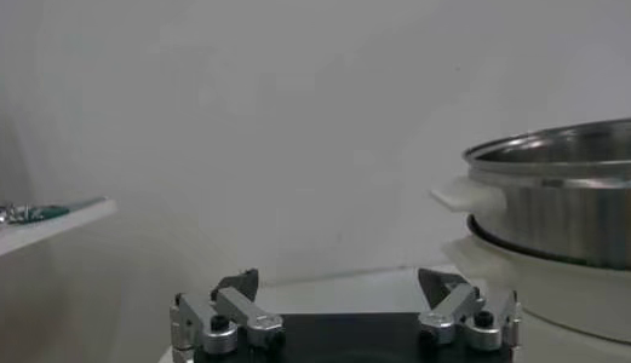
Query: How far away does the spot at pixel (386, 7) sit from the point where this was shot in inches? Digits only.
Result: 25.8
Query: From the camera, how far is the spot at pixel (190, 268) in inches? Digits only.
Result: 30.5
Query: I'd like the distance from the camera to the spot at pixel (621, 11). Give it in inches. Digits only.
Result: 24.0
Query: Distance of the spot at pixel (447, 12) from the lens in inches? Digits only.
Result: 25.3
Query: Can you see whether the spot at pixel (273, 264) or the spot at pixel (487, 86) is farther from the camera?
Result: spot at pixel (273, 264)
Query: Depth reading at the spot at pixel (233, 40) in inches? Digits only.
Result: 27.4
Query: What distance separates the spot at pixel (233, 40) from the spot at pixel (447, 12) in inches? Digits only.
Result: 14.2
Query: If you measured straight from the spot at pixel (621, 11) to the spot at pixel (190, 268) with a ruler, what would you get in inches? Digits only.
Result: 33.4
